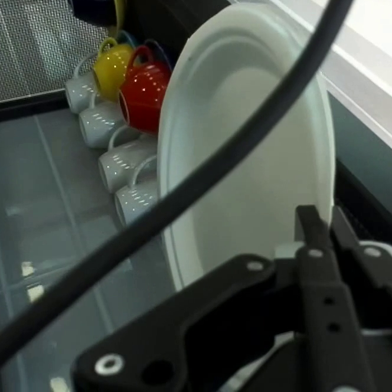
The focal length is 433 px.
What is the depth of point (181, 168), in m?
0.270
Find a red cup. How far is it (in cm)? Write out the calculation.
Position in the image: (144, 96)
Endpoints: (134, 127), (154, 41)
Size in the image = √((154 - 134)² + (127 - 41)²) = 88 px
True size ≈ 10.7 cm
Depth = focal length · true size / size in the image = 433 · 10.7 / 88 = 52.6 cm
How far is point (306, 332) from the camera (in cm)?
8.8
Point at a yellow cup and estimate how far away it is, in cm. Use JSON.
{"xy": [111, 71], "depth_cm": 61.0}
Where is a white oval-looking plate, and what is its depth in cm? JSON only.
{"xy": [270, 186], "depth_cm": 21.2}
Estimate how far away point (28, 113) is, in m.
0.792
